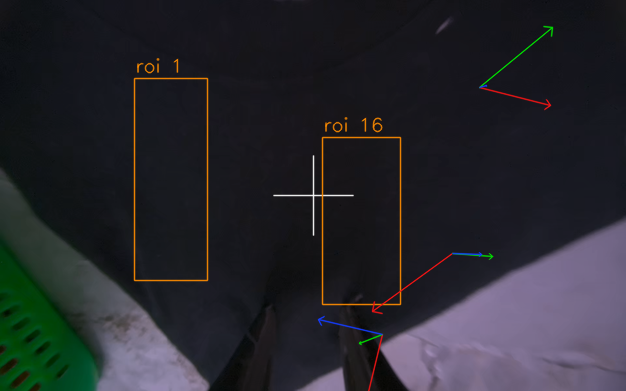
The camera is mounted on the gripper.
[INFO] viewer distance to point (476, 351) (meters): 0.128
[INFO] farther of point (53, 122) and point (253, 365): point (53, 122)
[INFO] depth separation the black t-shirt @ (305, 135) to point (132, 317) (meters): 0.039
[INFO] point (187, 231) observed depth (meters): 0.100
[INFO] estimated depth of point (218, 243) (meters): 0.102
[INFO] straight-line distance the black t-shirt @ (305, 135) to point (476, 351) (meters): 0.152
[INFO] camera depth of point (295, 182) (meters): 0.095
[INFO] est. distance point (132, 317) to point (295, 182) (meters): 0.124
